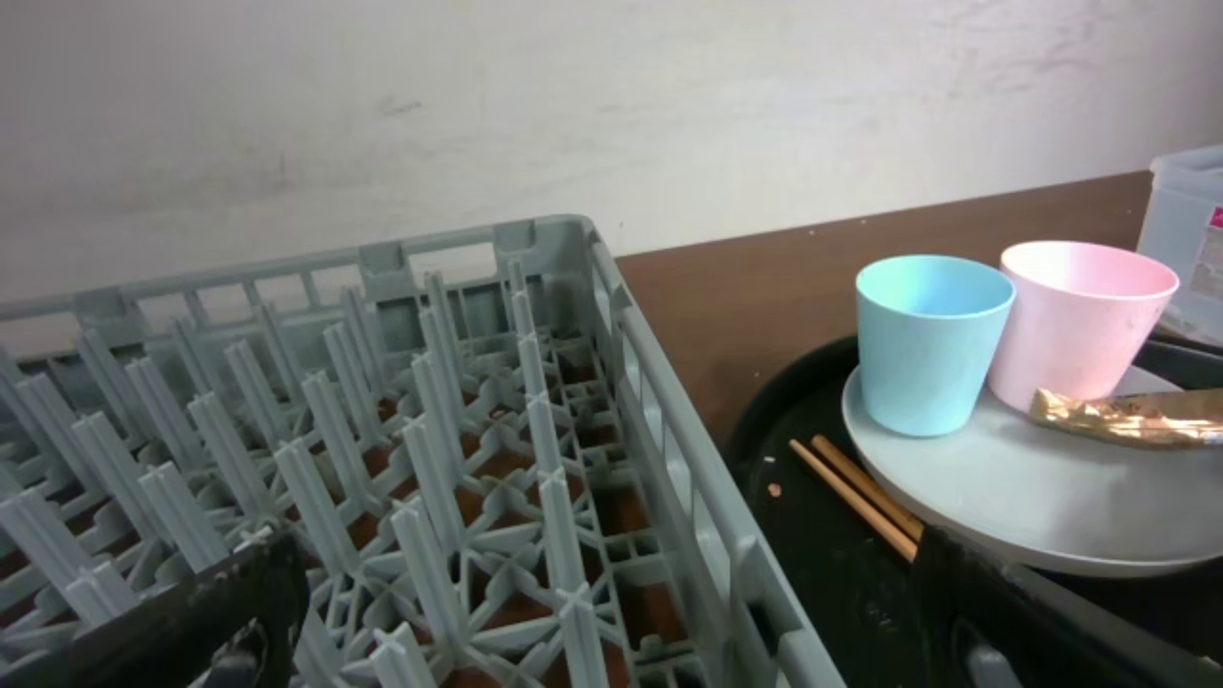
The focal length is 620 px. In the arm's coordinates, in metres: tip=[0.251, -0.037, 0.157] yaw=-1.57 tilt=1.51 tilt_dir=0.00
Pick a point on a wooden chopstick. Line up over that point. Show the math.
Wooden chopstick: at (876, 518)
Spot straight below the gripper: below the image
Error right in the image: about 0.115 m
Error up in the image: about 0.153 m
Image right, in the arm's axes = (cos(yaw), sin(yaw)) = (cos(-1.57), sin(-1.57)) = (0.001, -1.000)
Image up, in the arm's axes = (-sin(yaw), cos(yaw)) = (1.000, 0.001)
Move = error right * image right + error up * image up = 0.115 * (0.001, -1.000) + 0.153 * (1.000, 0.001) = (0.153, -0.115) m
Goal = tip + move = (0.251, -0.037) + (0.153, -0.115) = (0.404, -0.152) m
Length of the move = sqrt(0.153^2 + (-0.115)^2) = 0.191 m
Lined up to begin with (within 0.02 m)? 0.191 >= 0.02, so no
